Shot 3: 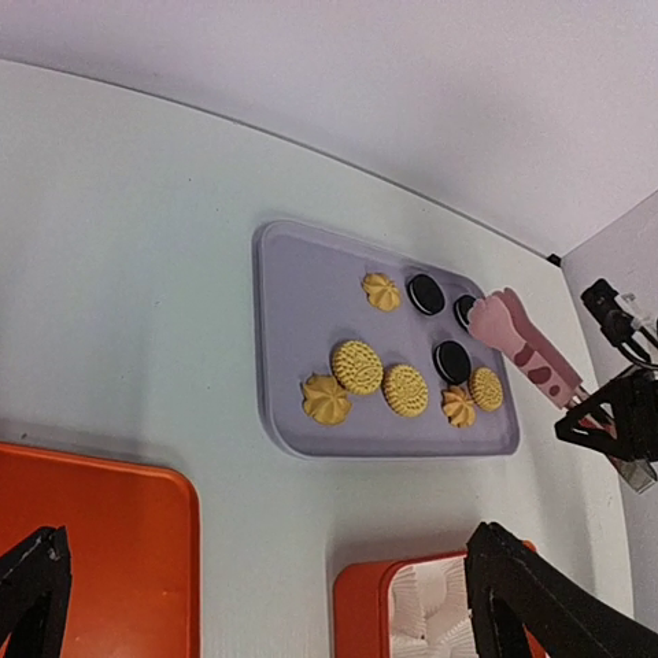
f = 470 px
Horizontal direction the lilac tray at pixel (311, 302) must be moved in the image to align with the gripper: left.
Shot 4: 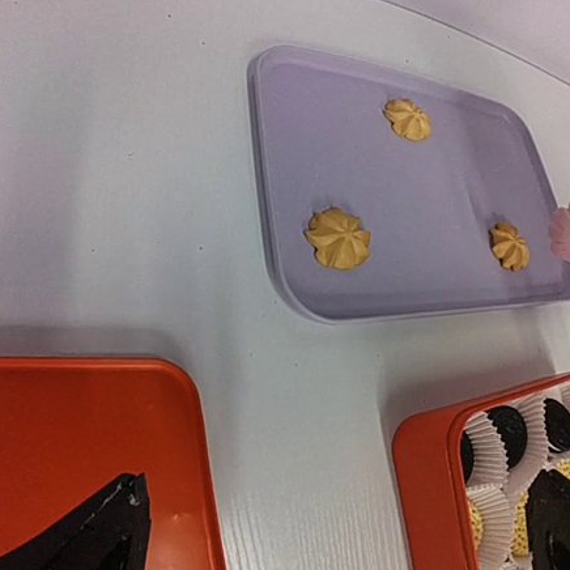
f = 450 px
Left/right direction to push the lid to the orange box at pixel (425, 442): right.
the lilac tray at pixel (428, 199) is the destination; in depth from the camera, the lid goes farther
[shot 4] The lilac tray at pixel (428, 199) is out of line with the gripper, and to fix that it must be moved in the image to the left.
